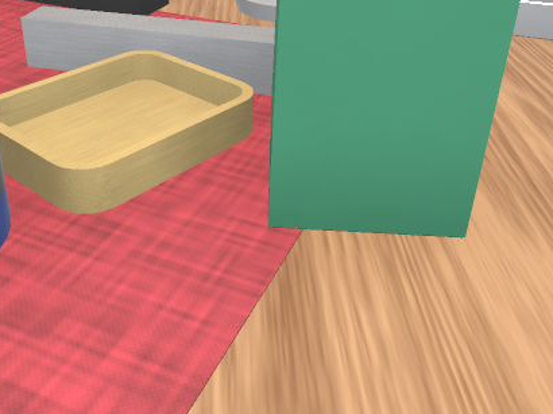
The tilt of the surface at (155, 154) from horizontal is 90 deg.
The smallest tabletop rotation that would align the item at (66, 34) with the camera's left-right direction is 11 deg.
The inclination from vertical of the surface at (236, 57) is 0 deg.
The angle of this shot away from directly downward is 56 deg.
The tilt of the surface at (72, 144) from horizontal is 0 deg.
